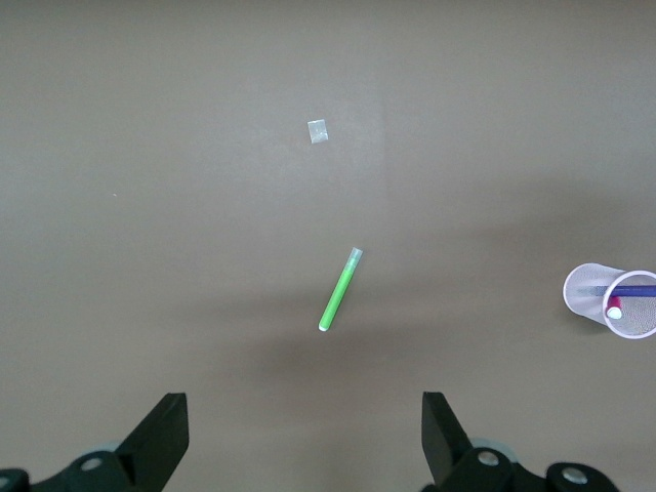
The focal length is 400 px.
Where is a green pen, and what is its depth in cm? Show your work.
Location: (344, 279)
Opposite edges: (321, 330), (358, 249)
Size in pixels = √((358 - 321)² + (330 - 249)²) = 89 px
True size ≈ 13.1 cm
Distance from the camera = focal length × true size / size in pixels = 400 × 13.1 / 89 = 58.9 cm
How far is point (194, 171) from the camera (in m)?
0.564
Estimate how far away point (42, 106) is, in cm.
54.8
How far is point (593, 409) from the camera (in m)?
0.621
